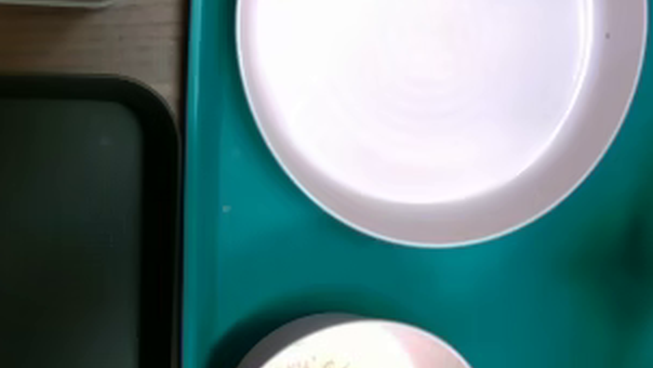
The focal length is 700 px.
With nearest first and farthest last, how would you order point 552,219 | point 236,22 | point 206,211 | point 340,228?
point 236,22 → point 206,211 → point 340,228 → point 552,219

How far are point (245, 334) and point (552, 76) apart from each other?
18.4 centimetres

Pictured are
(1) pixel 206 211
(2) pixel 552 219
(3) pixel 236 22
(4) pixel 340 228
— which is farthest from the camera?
(2) pixel 552 219

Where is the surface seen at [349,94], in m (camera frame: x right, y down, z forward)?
(0.009, -0.039, 0.310)

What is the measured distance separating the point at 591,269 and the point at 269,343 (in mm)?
169

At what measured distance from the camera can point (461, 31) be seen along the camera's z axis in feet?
1.065

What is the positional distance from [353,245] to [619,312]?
0.150 m

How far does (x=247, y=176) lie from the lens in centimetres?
30.4

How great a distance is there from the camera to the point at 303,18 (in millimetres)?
298

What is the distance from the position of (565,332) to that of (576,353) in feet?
0.045

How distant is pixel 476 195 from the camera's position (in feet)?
1.102

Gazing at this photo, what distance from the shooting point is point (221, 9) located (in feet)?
0.944

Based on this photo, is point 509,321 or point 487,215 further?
point 509,321

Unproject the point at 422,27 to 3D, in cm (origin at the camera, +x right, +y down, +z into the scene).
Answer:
(4.1, -6.9, 31.8)

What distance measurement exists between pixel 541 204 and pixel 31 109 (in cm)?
22.8

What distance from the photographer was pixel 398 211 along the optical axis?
0.322 metres

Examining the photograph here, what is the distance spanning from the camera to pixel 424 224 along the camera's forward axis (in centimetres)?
32.3

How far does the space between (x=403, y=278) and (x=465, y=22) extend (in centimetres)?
11.9

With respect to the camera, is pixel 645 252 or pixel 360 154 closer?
pixel 360 154

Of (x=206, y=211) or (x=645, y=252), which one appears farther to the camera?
(x=645, y=252)

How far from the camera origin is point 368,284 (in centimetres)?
33.0

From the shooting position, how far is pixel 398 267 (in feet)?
1.094

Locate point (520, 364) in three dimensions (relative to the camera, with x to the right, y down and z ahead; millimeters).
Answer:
(94, 89, 363)
